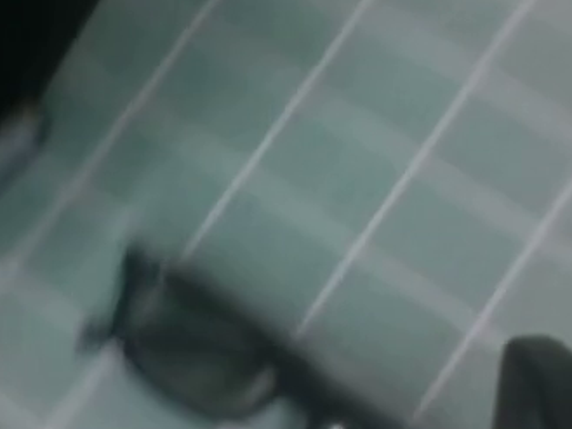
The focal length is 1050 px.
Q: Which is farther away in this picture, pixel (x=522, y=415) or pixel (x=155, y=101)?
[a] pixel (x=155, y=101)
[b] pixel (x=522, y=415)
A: [a] pixel (x=155, y=101)
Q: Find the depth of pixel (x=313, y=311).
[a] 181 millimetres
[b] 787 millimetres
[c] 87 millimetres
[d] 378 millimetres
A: [d] 378 millimetres
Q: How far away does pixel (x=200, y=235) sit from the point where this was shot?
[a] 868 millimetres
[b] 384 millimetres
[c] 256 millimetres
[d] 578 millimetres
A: [b] 384 millimetres
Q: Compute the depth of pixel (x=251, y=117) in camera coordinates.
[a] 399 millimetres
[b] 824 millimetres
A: [a] 399 millimetres
